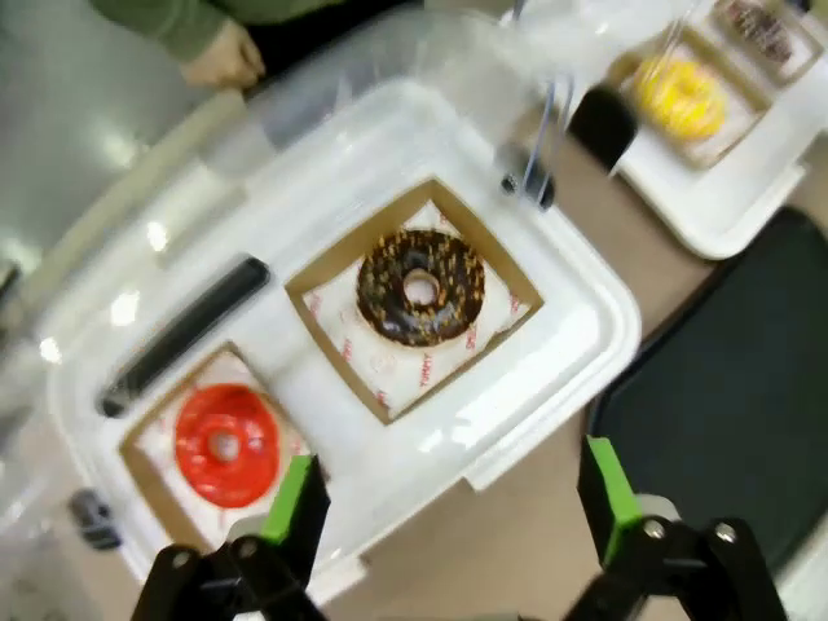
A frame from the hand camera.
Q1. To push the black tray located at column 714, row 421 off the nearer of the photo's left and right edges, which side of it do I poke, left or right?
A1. Left.

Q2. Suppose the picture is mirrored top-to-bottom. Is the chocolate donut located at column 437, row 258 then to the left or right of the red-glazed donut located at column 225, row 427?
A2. Right.

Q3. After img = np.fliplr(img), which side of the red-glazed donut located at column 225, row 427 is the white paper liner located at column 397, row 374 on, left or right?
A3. Left.

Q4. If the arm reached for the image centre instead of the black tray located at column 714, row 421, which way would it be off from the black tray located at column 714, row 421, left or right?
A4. Left.

